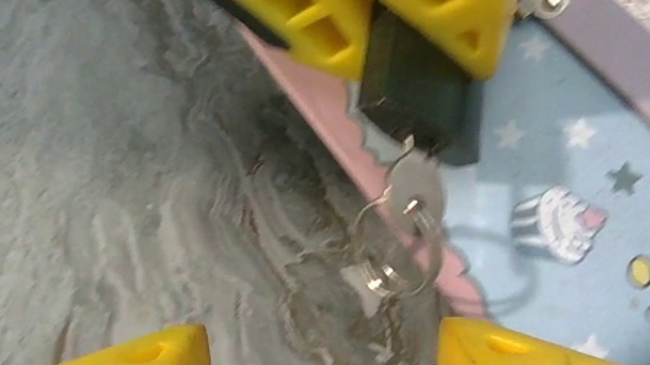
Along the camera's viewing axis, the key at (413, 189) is 11.6 cm out.
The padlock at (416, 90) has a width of 2.0 cm.
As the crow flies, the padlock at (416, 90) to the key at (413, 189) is 2.1 cm.
